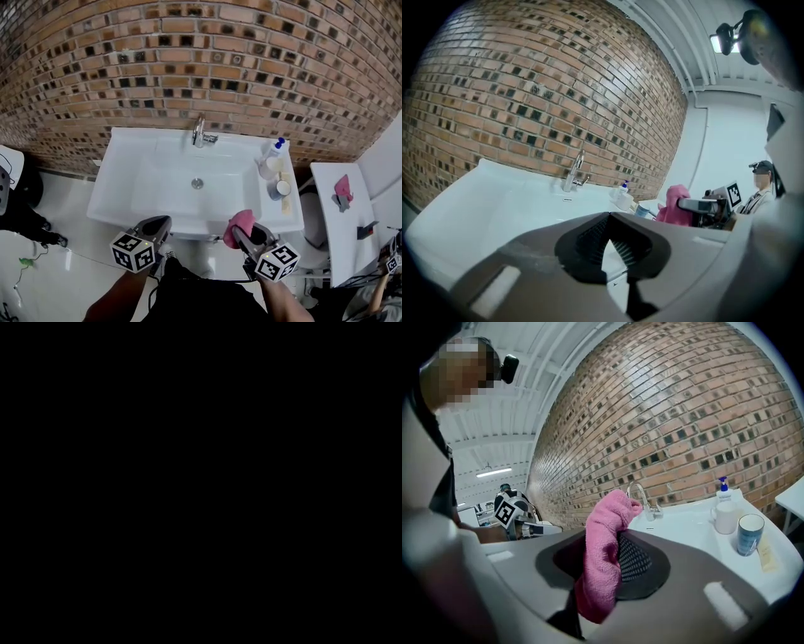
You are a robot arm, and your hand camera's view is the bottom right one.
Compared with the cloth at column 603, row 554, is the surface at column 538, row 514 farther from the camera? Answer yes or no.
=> Yes
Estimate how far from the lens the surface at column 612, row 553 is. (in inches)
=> 3.3
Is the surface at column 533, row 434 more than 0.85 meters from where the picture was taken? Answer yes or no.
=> Yes
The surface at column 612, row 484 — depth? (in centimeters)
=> 70.4
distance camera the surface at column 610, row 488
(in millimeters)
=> 724
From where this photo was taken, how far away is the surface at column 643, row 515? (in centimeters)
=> 56.0
